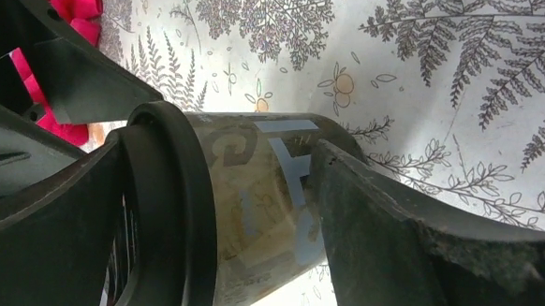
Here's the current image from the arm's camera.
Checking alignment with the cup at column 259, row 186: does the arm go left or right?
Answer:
right
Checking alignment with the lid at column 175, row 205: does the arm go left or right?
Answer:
left
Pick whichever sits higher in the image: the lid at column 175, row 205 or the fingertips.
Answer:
the fingertips
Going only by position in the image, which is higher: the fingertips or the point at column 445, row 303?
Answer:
the fingertips
